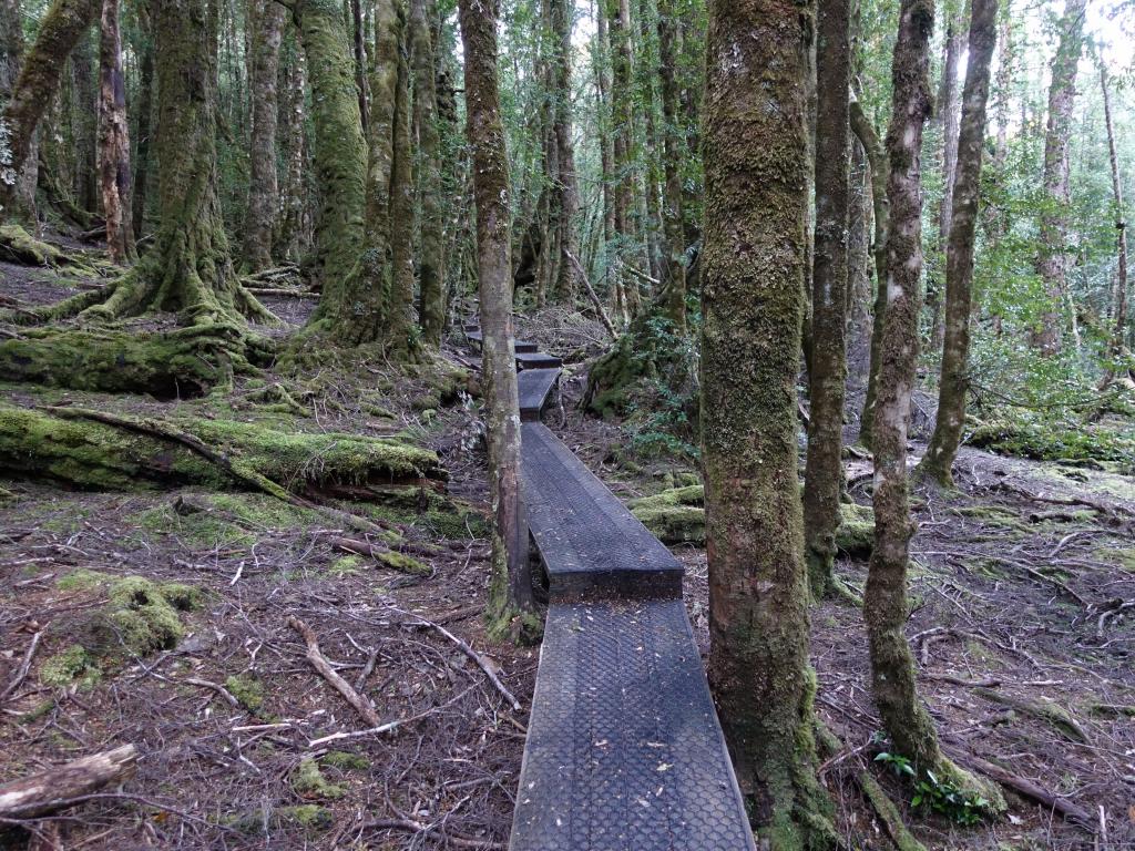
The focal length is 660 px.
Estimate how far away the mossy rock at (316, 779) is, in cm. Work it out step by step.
Edge pixels: (301, 758), (339, 798)
Physical size ≈ 22.6 cm
Size in pixels = sqrt((339 - 301)^2 + (798 - 758)^2) = 55 px
Depth = focal length * physical size / size in pixels = 660 * 22.6 / 55 = 271.2 cm
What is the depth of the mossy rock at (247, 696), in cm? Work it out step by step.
Edge pixels: (227, 689), (264, 689)
Physical size ≈ 18.3 cm
Size in pixels = 264 - 227 = 37 px
Depth = focal length * physical size / size in pixels = 660 * 18.3 / 37 = 326.4 cm
